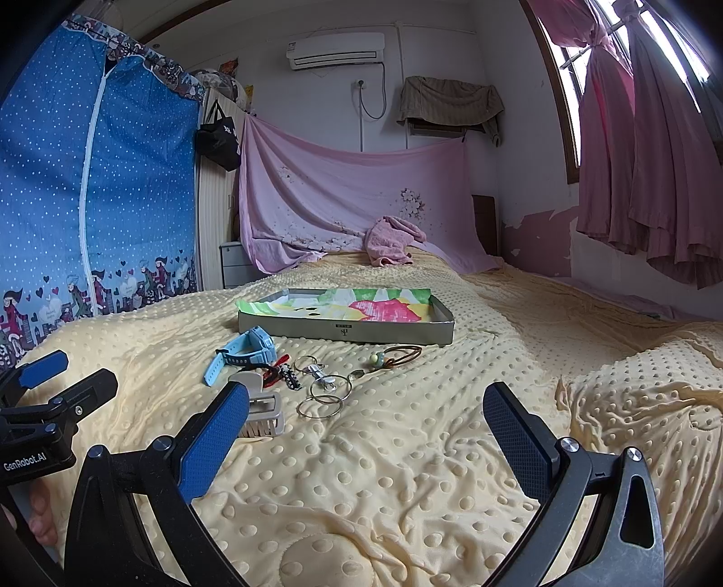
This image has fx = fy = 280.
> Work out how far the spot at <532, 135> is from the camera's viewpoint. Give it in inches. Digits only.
47.3
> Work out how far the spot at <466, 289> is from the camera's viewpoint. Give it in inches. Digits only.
33.1
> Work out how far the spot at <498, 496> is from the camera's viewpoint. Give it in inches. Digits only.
5.8
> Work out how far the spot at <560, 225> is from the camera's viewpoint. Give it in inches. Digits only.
44.2
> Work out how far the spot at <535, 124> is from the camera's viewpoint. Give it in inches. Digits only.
44.9
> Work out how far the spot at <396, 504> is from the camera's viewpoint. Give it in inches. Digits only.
5.9
